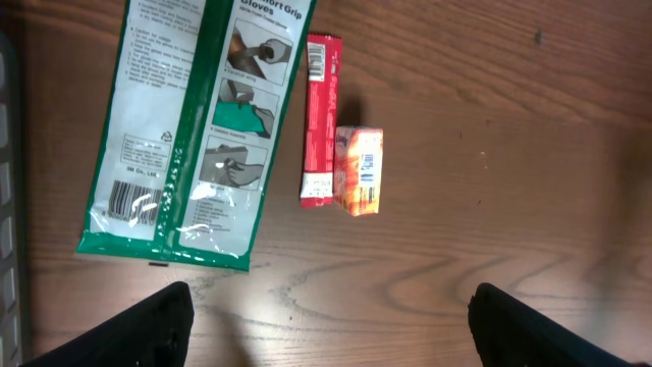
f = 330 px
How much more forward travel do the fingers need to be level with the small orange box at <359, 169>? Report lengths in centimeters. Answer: 18.5 centimeters.
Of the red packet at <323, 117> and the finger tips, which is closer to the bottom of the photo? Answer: The finger tips.
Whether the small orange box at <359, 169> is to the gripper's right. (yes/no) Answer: Yes.
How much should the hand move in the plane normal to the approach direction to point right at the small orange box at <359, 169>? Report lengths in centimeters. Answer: 2.6 centimeters right and 4.0 centimeters down.
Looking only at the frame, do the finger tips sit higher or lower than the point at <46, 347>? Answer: Higher.
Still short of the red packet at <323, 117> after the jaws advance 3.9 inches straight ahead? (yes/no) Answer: Yes.
